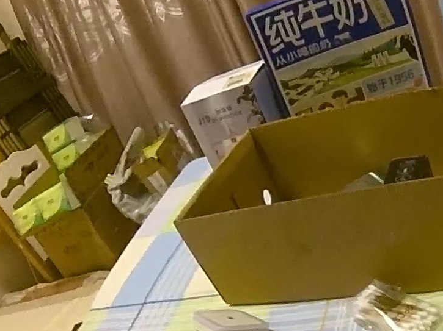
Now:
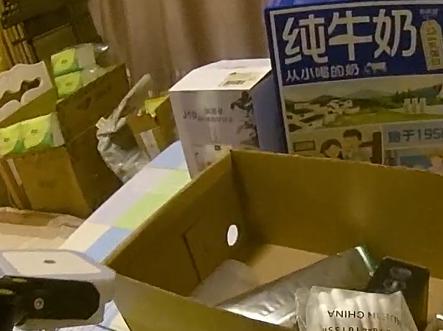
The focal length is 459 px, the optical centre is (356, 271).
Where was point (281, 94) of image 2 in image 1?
[276, 78]
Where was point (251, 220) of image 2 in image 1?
[279, 182]
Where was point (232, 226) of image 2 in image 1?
[265, 191]
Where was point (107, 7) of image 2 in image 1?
[78, 84]
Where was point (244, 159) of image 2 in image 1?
[262, 133]
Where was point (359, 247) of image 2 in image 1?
[371, 172]
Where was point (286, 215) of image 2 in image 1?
[306, 168]
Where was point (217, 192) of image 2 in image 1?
[248, 162]
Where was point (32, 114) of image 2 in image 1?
[42, 189]
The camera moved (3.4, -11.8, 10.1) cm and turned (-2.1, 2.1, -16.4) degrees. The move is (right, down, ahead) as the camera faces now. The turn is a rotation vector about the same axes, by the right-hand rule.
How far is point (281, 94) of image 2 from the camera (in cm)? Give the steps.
Same point in image 1: (276, 78)
Lens distortion: too large to triangulate
Estimated depth ~ 47.5 cm
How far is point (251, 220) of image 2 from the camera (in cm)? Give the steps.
Same point in image 1: (279, 182)
Lens distortion: small
Corrected for the turn = (279, 182) rotated by (2.1, -2.1, 16.4) degrees = (292, 143)
Disparity in y = 143 - 220 = -77 px
Pixels from centre = 143 - 271 = -128 px
Depth = (focal length * move down - pixels from centre * move ahead) / disparity = (459 * (-11.8) - (-128) * 10.1) / (-77) = (-5416.2 - (-1292.8)) / (-77) = -4123.4 / (-77) = 53.6 cm
